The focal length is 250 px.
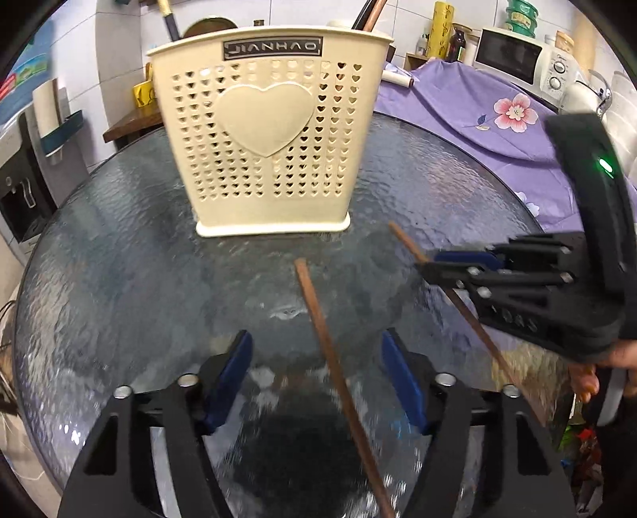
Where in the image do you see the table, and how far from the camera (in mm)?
(120, 259), 170 mm

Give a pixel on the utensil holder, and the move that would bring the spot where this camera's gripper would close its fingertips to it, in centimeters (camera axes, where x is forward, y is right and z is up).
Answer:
(271, 152), offset (0.9, -2.9, 10.8)

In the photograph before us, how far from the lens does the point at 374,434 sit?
4.32 inches

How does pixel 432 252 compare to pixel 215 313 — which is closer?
pixel 215 313

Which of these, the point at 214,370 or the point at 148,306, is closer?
the point at 214,370

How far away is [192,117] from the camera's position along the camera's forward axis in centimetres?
11.1

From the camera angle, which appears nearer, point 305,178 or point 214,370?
point 214,370

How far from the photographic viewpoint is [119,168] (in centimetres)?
28.2

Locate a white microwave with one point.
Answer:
[514, 56]

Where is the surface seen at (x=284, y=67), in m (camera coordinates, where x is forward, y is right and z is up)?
(0.096, -0.018, 0.106)

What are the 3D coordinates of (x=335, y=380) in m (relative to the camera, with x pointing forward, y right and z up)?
(0.130, 0.010, -0.064)

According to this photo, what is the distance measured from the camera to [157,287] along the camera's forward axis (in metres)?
0.157

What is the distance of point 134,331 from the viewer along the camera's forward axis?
0.133m

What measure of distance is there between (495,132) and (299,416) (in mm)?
841

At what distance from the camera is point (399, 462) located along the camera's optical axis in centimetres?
9.8

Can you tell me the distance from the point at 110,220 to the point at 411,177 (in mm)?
374

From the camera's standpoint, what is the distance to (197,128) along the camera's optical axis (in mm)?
119

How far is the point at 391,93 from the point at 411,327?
29.88 inches

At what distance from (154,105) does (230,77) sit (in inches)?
34.94

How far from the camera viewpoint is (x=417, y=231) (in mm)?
215
